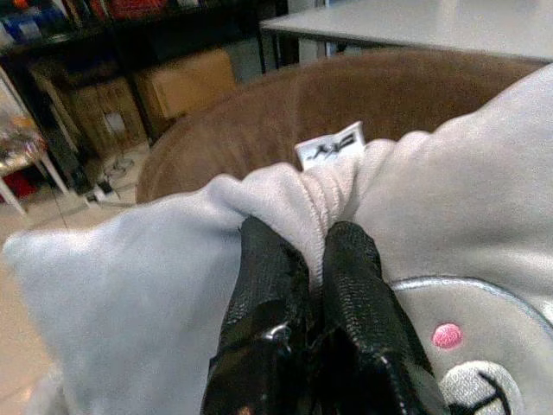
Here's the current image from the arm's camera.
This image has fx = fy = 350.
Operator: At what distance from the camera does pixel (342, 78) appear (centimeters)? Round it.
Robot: roughly 56 cm
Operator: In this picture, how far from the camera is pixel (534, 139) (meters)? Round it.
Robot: roughly 0.08 m
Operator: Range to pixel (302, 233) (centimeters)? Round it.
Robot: roughly 8 cm
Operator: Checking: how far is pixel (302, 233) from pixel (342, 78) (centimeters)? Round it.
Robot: roughly 54 cm
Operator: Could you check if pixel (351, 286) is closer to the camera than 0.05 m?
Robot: no
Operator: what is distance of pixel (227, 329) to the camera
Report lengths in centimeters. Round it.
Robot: roughly 6 cm
